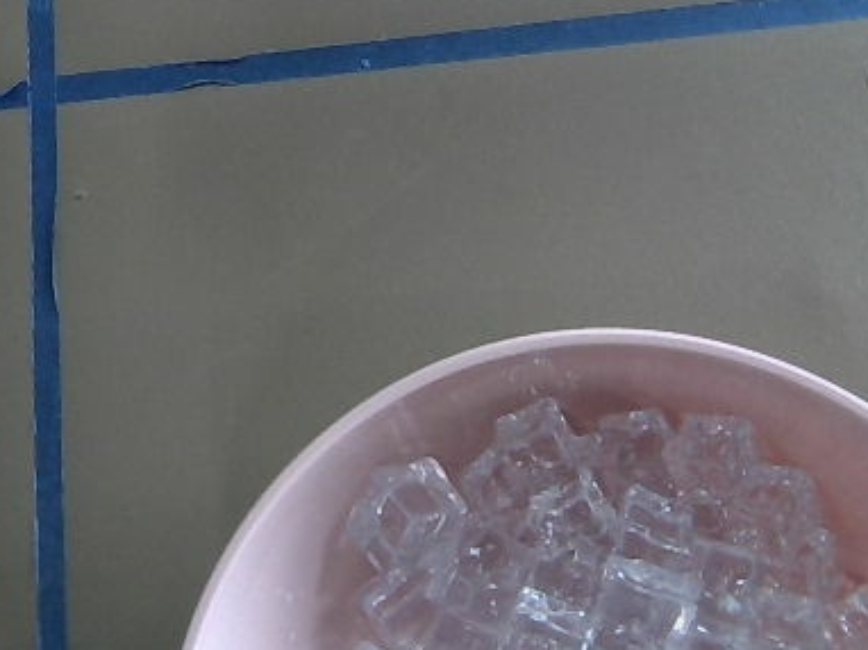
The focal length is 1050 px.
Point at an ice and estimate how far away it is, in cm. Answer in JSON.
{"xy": [410, 514], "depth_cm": 29.0}
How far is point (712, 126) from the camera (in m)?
0.336
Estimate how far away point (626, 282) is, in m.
0.333
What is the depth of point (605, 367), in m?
0.258
